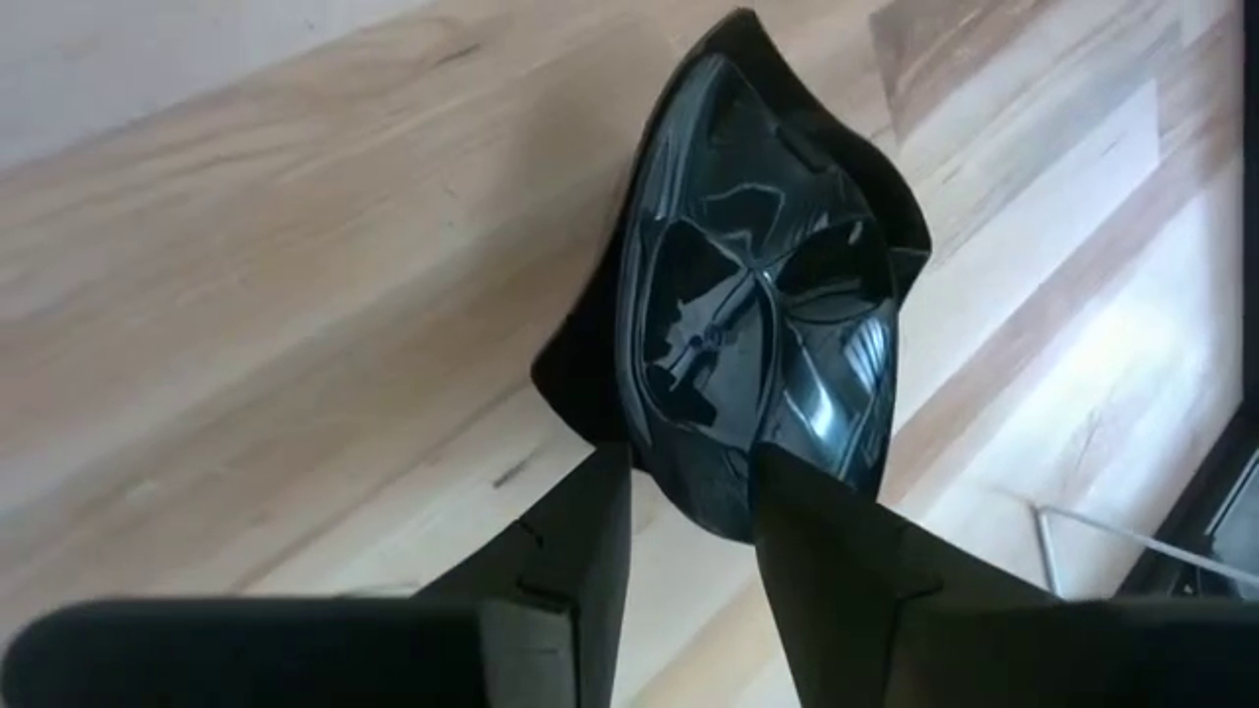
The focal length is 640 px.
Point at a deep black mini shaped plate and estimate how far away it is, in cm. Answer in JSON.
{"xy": [719, 353], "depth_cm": 11.8}
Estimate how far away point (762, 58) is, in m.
0.122
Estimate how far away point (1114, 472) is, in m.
0.345
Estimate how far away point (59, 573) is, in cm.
10.7
